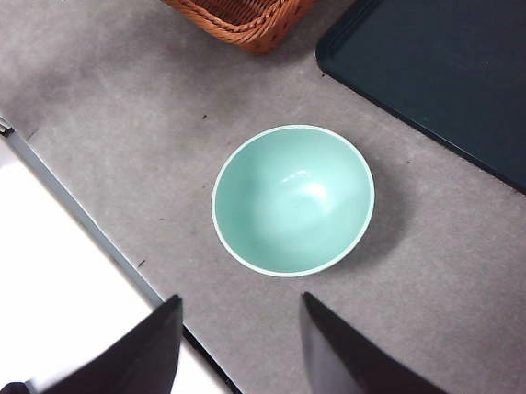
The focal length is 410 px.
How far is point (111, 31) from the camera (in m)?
0.503
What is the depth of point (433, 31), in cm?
37.4
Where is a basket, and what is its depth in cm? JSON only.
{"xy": [238, 14], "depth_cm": 44.4}
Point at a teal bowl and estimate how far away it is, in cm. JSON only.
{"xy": [293, 196], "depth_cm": 36.1}
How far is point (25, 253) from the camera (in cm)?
42.5
